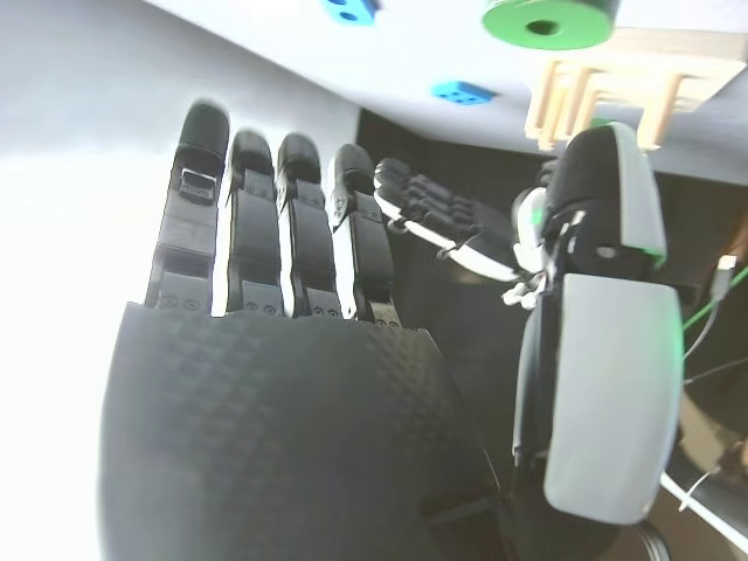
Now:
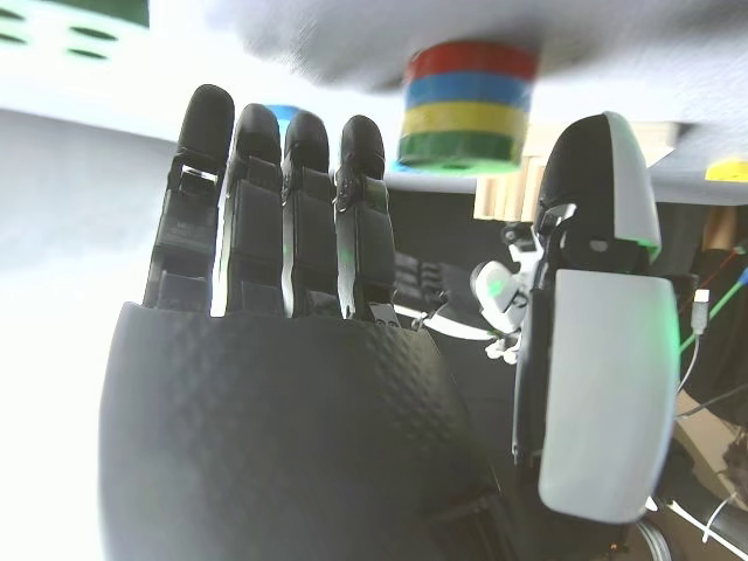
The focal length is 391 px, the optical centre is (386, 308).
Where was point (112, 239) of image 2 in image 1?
[140, 130]
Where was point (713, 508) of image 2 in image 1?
[698, 478]
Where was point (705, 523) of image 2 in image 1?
[686, 490]
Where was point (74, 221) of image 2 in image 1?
[103, 103]
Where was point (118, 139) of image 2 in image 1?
[155, 23]
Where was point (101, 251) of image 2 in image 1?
[127, 141]
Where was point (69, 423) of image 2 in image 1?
[82, 315]
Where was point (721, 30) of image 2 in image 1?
out of view
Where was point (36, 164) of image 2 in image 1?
[71, 32]
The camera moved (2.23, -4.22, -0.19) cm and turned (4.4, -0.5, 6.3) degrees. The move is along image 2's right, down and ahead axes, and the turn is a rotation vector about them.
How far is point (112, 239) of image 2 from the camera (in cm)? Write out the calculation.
In image 1: (140, 130)
Lens distortion: small
Without the rotation = (140, 130) rotated by (-4.4, 0.5, -6.3) degrees = (136, 192)
Shift in y = 192 - 239 = -47 px
Pixels from centre = 192 - 308 = -116 px
Depth = (focal length * move down - pixels from centre * move ahead) / shift = (391 * (-4.22) - (-116) * (-0.19)) / (-47) = (-1650.02 - 22.04) / (-47) = -1672.06 / (-47) = 35.6 cm
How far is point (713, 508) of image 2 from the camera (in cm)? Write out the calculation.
In image 1: (698, 478)
Lens distortion: too large to triangulate
Depth: about 51.2 cm
